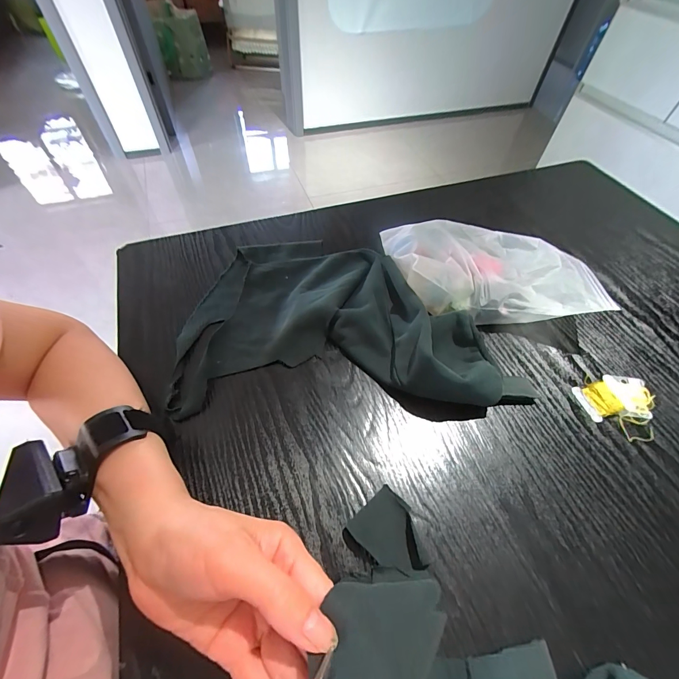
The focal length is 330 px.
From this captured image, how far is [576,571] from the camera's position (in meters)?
0.250

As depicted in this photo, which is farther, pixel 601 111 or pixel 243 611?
pixel 601 111

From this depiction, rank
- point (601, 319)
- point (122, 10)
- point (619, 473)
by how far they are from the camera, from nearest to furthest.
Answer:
point (619, 473) < point (601, 319) < point (122, 10)

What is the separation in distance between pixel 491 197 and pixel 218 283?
0.451m

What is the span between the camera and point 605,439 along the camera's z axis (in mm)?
307

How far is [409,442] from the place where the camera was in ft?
0.984

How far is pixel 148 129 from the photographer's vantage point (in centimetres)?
201.3

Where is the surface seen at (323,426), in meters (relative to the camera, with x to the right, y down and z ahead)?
(-0.015, 0.079, 0.306)

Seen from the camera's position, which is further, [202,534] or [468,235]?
[468,235]

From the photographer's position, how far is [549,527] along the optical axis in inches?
10.44

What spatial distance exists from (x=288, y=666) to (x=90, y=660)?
0.708 feet

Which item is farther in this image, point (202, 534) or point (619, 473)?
point (619, 473)

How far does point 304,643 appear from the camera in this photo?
0.155 meters

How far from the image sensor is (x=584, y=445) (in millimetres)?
304

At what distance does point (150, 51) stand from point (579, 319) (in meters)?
2.799

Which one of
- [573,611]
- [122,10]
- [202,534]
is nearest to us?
[202,534]

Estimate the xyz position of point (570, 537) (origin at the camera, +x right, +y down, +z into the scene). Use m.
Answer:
(0.181, 0.155, 0.262)

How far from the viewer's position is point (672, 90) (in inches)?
42.18

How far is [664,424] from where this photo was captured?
1.035ft

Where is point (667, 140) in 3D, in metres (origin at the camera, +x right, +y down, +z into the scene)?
(1.162, -0.707, 1.183)

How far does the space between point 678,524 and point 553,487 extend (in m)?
0.097

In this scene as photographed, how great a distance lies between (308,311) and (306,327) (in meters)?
0.017

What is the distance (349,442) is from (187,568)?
0.158 meters
